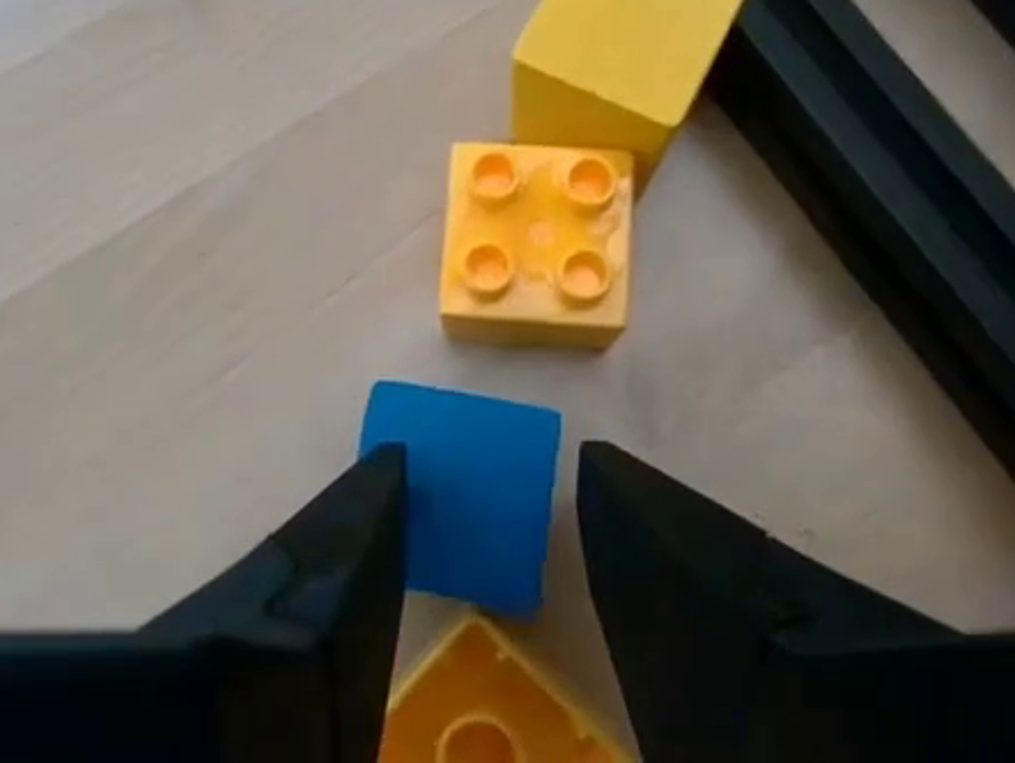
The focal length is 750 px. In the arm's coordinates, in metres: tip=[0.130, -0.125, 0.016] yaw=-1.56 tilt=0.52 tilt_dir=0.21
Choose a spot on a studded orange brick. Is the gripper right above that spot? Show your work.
Studded orange brick: at (538, 244)
Spot straight below the gripper: (511, 477)
Error right in the image ~ 0.004 m
Error up in the image ~ 0.040 m
Image right, in the arm's axes = (cos(yaw), sin(yaw)) = (cos(-1.56), sin(-1.56)) = (0.011, -1.000)
Image up, in the arm's axes = (-sin(yaw), cos(yaw)) = (1.000, 0.011)
Move = error right * image right + error up * image up = 0.004 * (0.011, -1.000) + 0.040 * (1.000, 0.011) = (0.040, -0.004) m
Goal = tip + move = (0.130, -0.125) + (0.040, -0.004) = (0.170, -0.129) m
Distance to move = sqrt(0.040**2 + (-0.004)**2) = 0.040 m
Lined up (within 0.02 m)? 0.040 >= 0.02, so no
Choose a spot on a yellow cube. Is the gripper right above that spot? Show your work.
Yellow cube: at (623, 44)
Spot straight below the gripper: (511, 477)
Error right in the image ~ 0.020 m
Error up in the image ~ 0.072 m
Image right, in the arm's axes = (cos(yaw), sin(yaw)) = (cos(-1.56), sin(-1.56)) = (0.011, -1.000)
Image up, in the arm's axes = (-sin(yaw), cos(yaw)) = (1.000, 0.011)
Move = error right * image right + error up * image up = 0.020 * (0.011, -1.000) + 0.072 * (1.000, 0.011) = (0.072, -0.019) m
Goal = tip + move = (0.130, -0.125) + (0.072, -0.019) = (0.202, -0.144) m
Distance to move = sqrt(0.072**2 + (-0.019)**2) = 0.074 m
Lined up (within 0.02 m)? 0.074 >= 0.02, so no
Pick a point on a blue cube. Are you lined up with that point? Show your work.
Blue cube: at (465, 488)
Spot straight below the gripper: (511, 477)
Error right in the image ~ -0.007 m
Error up in the image ~ -0.001 m
Image right, in the arm's axes = (cos(yaw), sin(yaw)) = (cos(-1.56), sin(-1.56)) = (0.011, -1.000)
Image up, in the arm's axes = (-sin(yaw), cos(yaw)) = (1.000, 0.011)
Move = error right * image right + error up * image up = -0.007 * (0.011, -1.000) + (-0.001) * (1.000, 0.011) = (-0.001, 0.007) m
Goal = tip + move = (0.130, -0.125) + (-0.001, 0.007) = (0.129, -0.118) m
Distance to move = sqrt((-0.001)**2 + 0.007**2) = 0.007 m
Lined up (within 0.02 m)? 0.007 < 0.02, so yes
